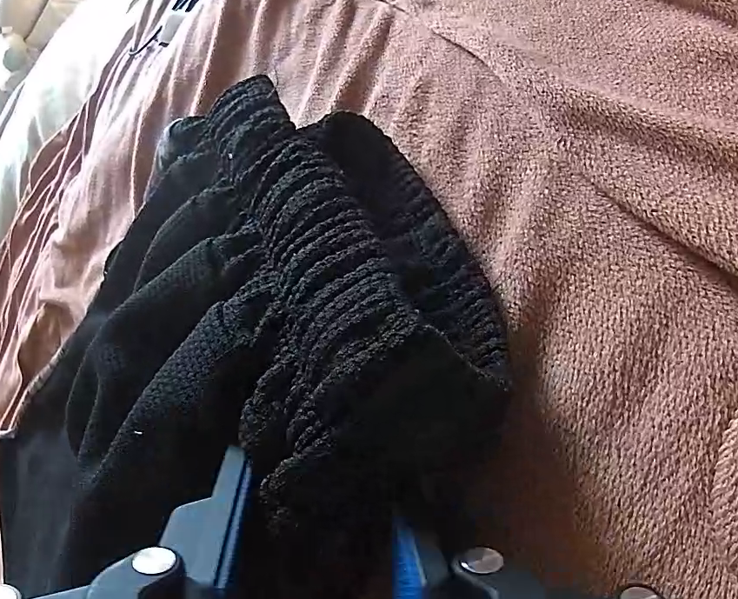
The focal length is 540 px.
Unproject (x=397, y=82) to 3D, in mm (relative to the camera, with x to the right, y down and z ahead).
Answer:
(12, -80, 194)

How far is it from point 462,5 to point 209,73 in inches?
7.18

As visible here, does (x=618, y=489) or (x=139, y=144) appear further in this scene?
(x=139, y=144)

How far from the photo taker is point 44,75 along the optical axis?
34.77 inches

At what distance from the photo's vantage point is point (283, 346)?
111mm

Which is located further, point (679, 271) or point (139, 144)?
point (139, 144)

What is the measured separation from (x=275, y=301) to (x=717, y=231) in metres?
0.09

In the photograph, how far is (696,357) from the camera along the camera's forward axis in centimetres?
9.3

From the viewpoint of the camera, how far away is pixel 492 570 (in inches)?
2.96

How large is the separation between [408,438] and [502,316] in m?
0.04

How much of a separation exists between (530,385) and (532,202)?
46 millimetres

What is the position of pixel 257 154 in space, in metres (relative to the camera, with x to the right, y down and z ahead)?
(-0.029, -0.040, 0.145)

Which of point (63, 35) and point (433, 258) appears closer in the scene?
point (433, 258)

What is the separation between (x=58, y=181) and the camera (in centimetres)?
61.8

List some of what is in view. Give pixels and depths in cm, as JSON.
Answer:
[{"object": "gathered elastic waistband", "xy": [366, 276], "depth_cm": 11.0}]

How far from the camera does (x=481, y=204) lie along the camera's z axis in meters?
0.15

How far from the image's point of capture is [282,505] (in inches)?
3.86

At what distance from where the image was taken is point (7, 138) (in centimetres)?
92.2
